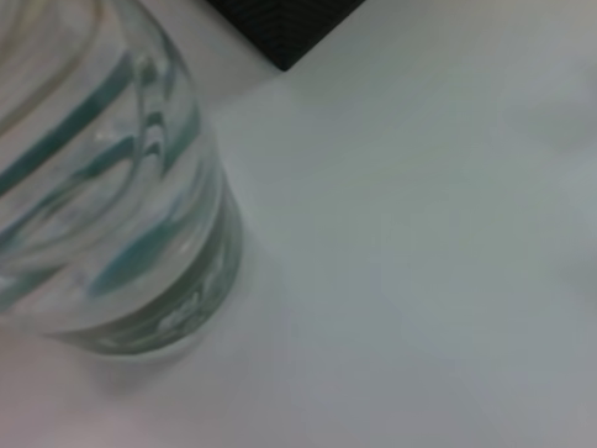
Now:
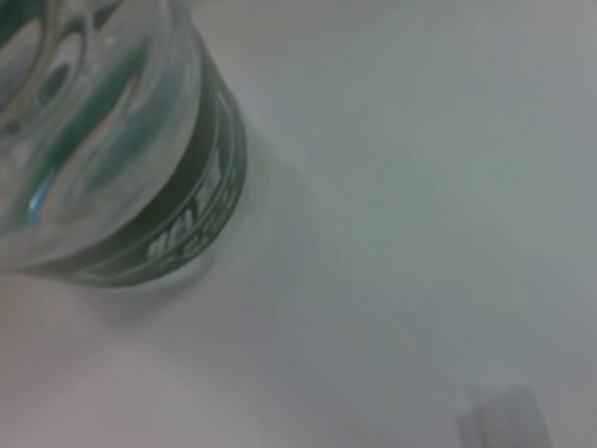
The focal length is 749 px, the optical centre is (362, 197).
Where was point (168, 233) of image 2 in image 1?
[177, 311]
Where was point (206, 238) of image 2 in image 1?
[203, 316]
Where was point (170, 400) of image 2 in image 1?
out of view
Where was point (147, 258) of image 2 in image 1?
[156, 331]
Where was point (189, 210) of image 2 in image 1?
[196, 292]
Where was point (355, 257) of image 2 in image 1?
[328, 339]
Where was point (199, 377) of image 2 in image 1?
[182, 440]
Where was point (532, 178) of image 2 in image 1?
[483, 279]
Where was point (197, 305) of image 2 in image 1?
[186, 375]
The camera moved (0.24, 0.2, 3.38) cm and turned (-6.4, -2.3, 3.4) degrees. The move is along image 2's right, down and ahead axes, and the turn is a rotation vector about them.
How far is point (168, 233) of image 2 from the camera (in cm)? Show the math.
Match in image 1: (177, 311)
Lens distortion: small
With the camera's turn undone = (177, 311) rotated by (6.4, 2.3, -3.4) degrees = (215, 236)
Disparity in x = 215 - 168 = 47 px
Pixels from centre = 215 - 362 = -147 px
Depth = (focal length × move right - pixels from centre × move ahead) / disparity = (749 × 0.24 - (-147) × 3.38) / 47 = (179.76 - (-496.86)) / 47 = 676.62 / 47 = 14.4 cm
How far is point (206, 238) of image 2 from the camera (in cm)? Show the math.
Match in image 1: (203, 316)
Lens distortion: small
With the camera's turn undone = (203, 316) rotated by (6.4, 2.3, -3.4) degrees = (241, 239)
Disparity in x = 241 - 206 = 35 px
Pixels from centre = 241 - 362 = -121 px
Depth = (focal length × move right - pixels from centre × move ahead) / disparity = (749 × 0.24 - (-121) × 3.38) / 35 = (179.76 - (-408.98)) / 35 = 588.74 / 35 = 16.8 cm
